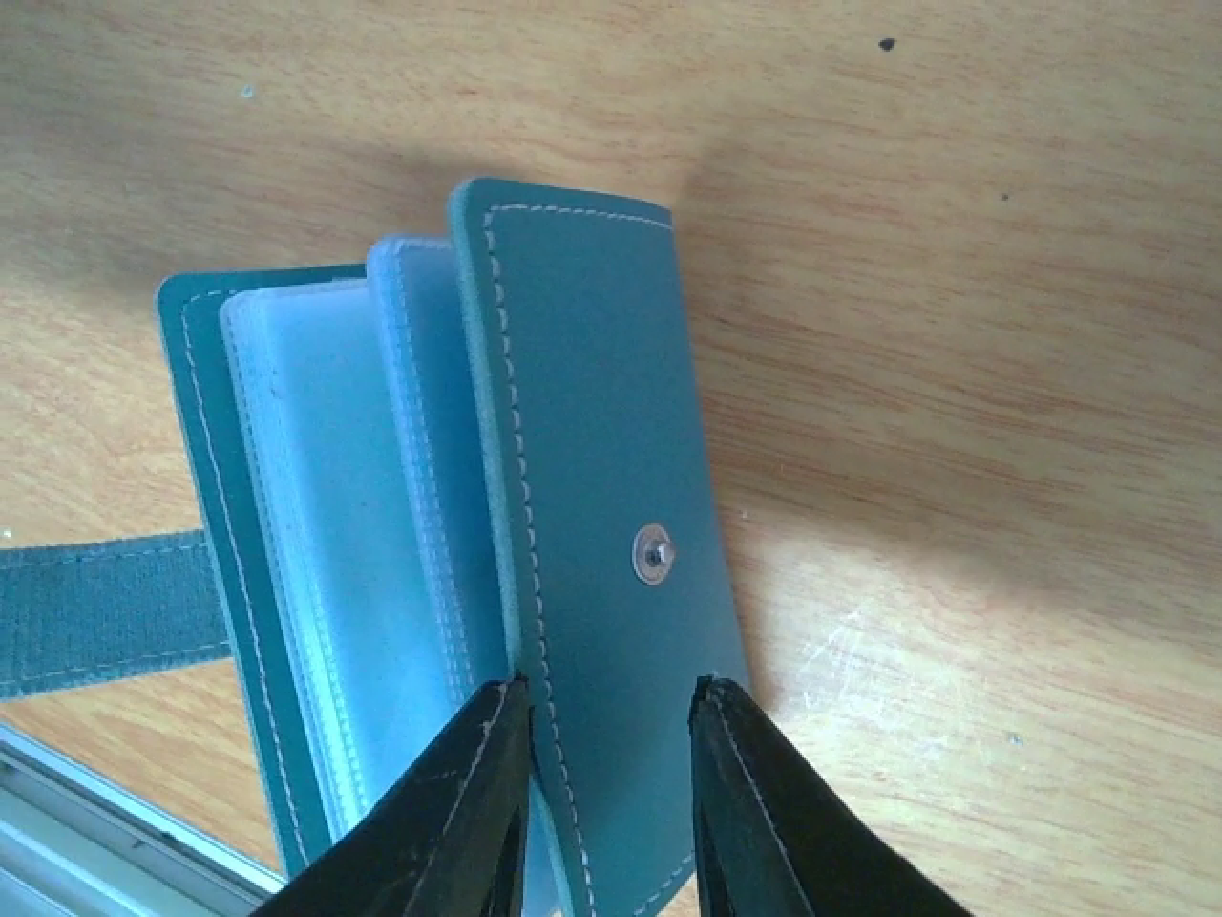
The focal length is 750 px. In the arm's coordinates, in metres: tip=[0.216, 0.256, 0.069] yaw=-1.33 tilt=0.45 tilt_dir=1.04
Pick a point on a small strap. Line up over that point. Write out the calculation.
Small strap: pixel (107, 610)
Spot straight below the gripper: (648, 666)
Gap right in the picture ~ -0.079 m
Gap up in the picture ~ 0.007 m
Picture right, in the arm's axes = (cos(yaw), sin(yaw)) = (cos(-1.33), sin(-1.33)) = (0.238, -0.971)
Picture up, in the arm's axes = (-sin(yaw), cos(yaw)) = (0.971, 0.238)
Move = gap right * picture right + gap up * picture up = -0.079 * (0.238, -0.971) + 0.007 * (0.971, 0.238) = (-0.012, 0.078) m
Target = tip + move = (0.216, 0.256) + (-0.012, 0.078) = (0.204, 0.334) m
Distance to move = sqrt((-0.012)**2 + 0.078**2) = 0.079 m
Lined up already (within 0.02 m)? 0.079 >= 0.02, so no
